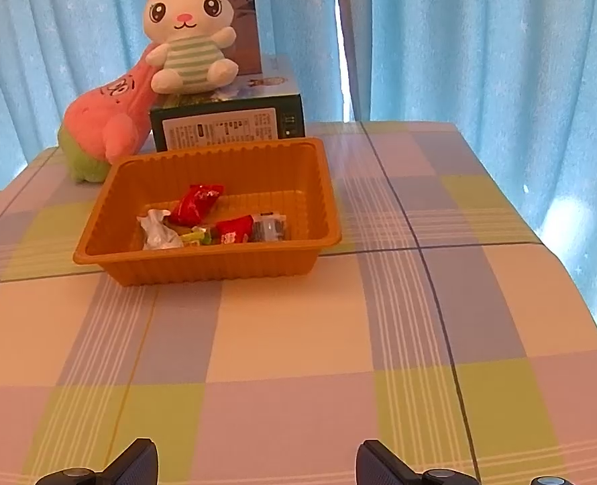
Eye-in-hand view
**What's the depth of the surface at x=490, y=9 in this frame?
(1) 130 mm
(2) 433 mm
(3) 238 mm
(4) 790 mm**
4

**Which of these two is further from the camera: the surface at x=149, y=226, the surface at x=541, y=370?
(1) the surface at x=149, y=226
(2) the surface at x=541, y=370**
1

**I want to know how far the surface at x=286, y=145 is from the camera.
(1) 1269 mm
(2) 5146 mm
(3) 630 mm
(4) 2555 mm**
3

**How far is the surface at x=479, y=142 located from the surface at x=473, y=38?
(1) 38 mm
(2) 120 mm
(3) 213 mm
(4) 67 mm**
3

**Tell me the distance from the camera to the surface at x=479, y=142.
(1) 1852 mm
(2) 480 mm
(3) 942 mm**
3

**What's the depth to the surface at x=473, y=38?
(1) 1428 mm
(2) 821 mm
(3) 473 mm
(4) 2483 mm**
2

